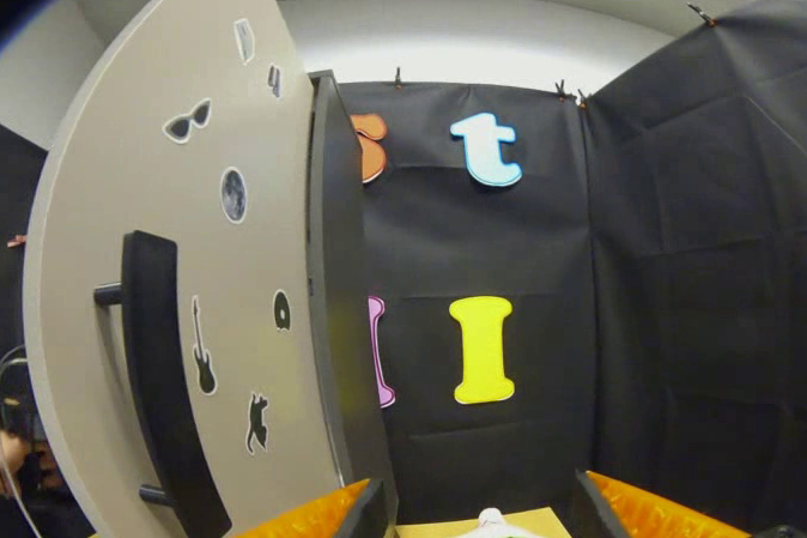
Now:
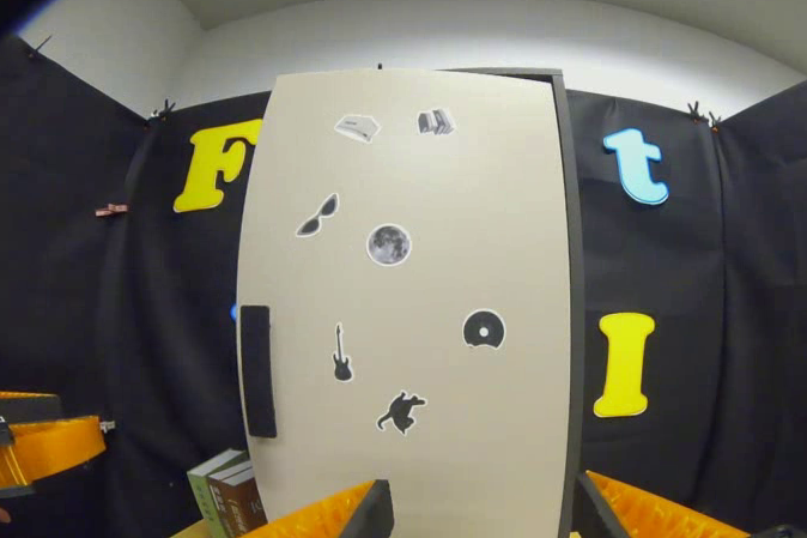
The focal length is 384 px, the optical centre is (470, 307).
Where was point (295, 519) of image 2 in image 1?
on the gripper
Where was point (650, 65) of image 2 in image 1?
[517, 41]
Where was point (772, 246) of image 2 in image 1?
[643, 218]
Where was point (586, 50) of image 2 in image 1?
[447, 30]
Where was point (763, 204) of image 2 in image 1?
[631, 175]
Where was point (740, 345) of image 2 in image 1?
[616, 324]
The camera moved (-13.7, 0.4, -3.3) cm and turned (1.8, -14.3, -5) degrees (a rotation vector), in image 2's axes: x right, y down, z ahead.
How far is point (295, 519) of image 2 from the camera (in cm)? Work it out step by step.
Match in image 1: it moves with the camera, so can't triangulate
Estimated depth ≈ 10.2 cm
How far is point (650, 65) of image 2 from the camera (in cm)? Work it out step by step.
Match in image 1: (517, 41)
Lens distortion: too large to triangulate
Estimated depth ≈ 95.7 cm
